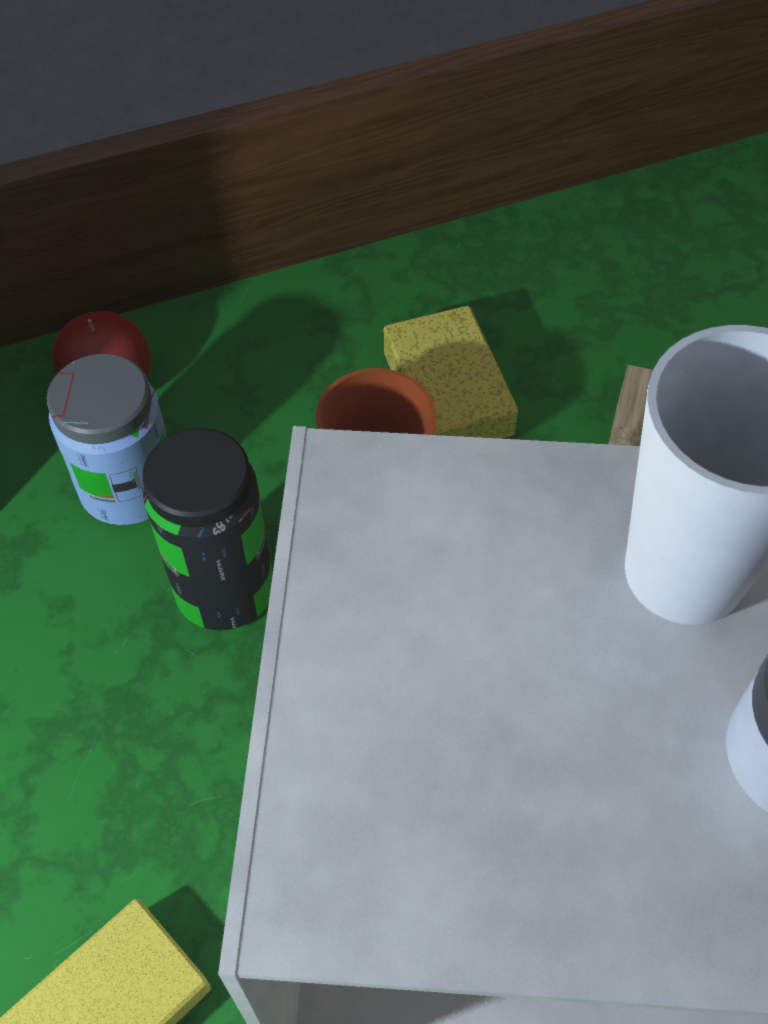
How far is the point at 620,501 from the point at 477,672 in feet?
0.341

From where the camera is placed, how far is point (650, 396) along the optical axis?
41.4cm

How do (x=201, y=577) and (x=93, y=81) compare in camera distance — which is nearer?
(x=201, y=577)

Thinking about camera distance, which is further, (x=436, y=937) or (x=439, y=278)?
(x=439, y=278)

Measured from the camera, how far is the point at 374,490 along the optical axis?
1.740ft

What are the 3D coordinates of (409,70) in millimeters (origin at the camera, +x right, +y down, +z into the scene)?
(18, -319, 875)

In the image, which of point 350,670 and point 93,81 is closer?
point 350,670

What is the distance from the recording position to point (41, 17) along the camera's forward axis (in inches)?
91.94

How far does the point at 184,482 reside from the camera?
0.693 m

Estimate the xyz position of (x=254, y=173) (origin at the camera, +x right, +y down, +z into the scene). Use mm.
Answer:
(-95, -248, 886)

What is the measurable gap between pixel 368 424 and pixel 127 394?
172 millimetres

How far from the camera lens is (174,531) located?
69.7 centimetres

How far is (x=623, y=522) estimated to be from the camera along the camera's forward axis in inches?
20.50

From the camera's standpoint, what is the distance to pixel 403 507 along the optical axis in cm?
52.5

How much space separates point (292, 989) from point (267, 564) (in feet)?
0.856

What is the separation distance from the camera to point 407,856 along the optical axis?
17.50 inches

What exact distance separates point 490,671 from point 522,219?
0.608 meters
